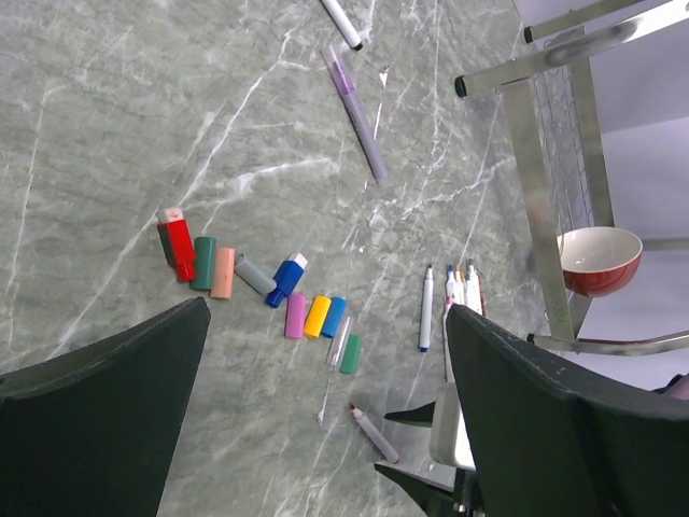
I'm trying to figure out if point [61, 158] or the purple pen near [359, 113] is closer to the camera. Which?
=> Point [61, 158]
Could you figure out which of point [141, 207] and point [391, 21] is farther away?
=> Point [391, 21]
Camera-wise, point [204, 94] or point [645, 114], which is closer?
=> Point [204, 94]
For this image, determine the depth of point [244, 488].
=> 27.1 centimeters
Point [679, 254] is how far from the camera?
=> 73.0 centimeters
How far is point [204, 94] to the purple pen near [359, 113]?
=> 13.3 centimeters
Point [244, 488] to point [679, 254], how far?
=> 81.5 centimeters
